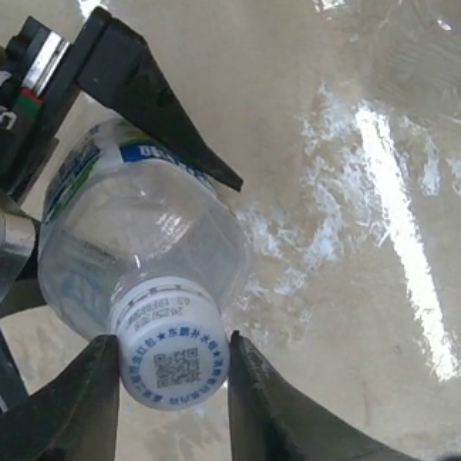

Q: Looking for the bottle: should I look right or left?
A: Left.
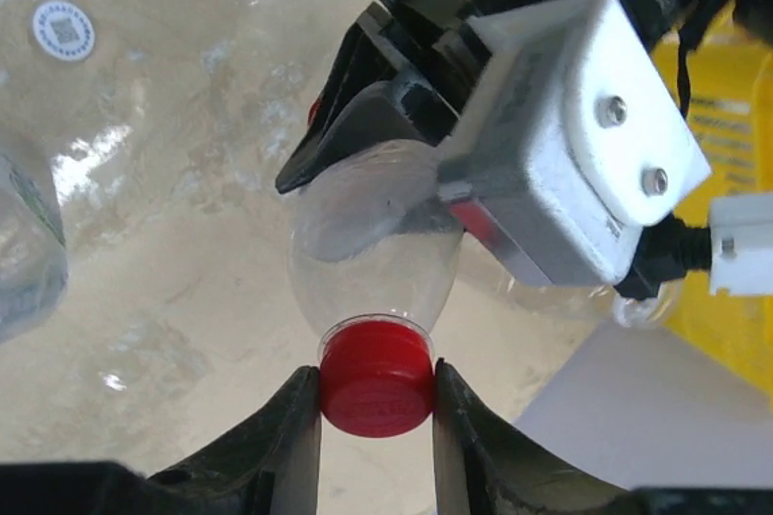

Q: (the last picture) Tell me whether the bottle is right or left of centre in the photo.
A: Left.
